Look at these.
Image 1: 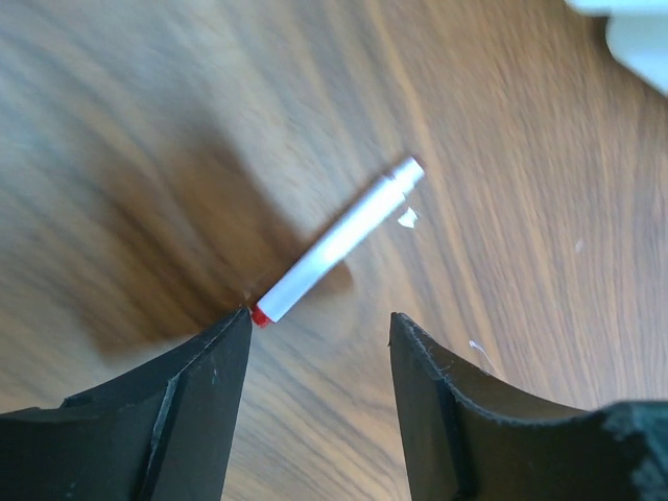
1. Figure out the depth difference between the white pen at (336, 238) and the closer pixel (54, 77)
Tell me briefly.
47 mm behind.
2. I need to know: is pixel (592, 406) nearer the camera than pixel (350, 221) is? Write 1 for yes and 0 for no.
0
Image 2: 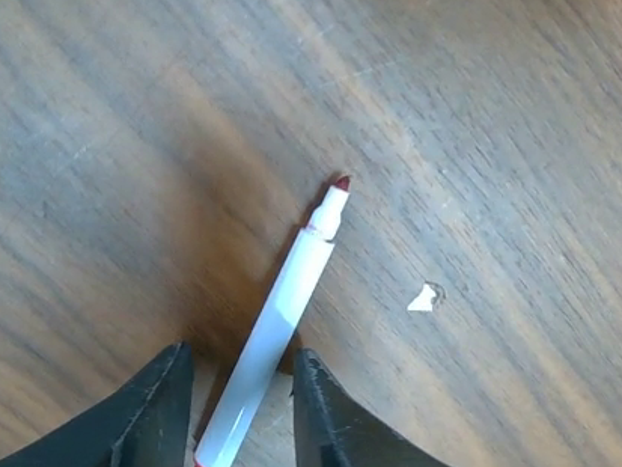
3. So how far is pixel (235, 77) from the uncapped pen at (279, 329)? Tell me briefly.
Straight line: 61 mm.
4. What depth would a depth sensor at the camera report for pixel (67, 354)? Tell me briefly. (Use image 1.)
Maybe 131 mm.
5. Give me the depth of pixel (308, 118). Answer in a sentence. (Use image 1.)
It's about 136 mm away.
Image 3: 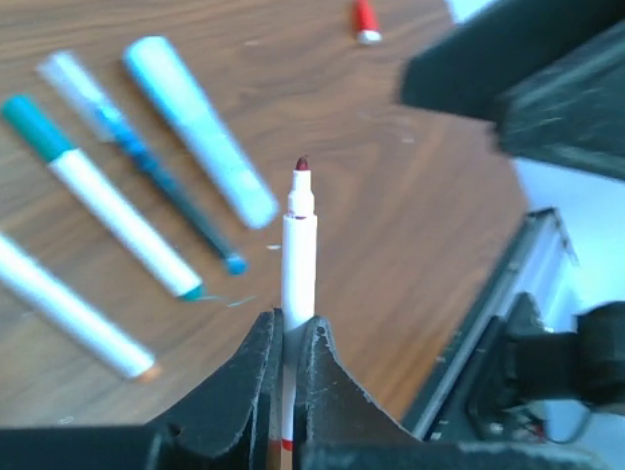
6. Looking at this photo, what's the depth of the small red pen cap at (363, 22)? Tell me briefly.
Close to 448 mm.
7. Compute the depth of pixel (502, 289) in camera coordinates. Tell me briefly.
About 558 mm.
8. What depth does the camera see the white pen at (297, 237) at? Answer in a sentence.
The white pen at (297, 237) sits about 128 mm away.
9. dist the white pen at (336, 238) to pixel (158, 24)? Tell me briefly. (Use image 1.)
About 87 mm, straight-line.
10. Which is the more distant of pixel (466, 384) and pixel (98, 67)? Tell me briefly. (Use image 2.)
Pixel (466, 384).
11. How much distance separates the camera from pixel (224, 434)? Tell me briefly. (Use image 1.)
Depth: 115 mm.
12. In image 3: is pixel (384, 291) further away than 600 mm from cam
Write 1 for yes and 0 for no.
0
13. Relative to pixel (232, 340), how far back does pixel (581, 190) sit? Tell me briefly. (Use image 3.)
Looks like 400 mm.
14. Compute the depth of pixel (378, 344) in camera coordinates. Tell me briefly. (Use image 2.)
Somewhere near 153 mm.
